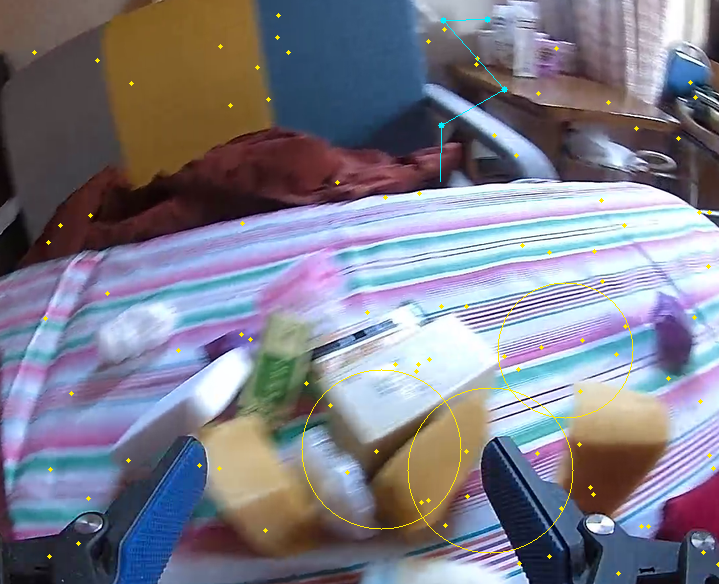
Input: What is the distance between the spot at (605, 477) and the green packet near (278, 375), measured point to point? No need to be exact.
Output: 19 centimetres
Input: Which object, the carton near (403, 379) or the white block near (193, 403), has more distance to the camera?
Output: The carton
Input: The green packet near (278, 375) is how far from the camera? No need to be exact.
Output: 24 centimetres
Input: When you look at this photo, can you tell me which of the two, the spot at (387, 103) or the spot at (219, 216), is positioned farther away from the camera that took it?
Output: The spot at (387, 103)
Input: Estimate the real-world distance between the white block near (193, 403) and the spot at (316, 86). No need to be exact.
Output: 85 centimetres
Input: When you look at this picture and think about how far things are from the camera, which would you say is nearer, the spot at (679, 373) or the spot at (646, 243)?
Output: The spot at (679, 373)
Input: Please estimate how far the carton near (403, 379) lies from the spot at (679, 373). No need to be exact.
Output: 25 centimetres
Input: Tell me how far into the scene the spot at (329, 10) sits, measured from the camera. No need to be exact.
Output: 78 centimetres
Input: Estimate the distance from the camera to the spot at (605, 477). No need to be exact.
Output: 16 centimetres
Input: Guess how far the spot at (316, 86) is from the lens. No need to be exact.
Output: 85 centimetres
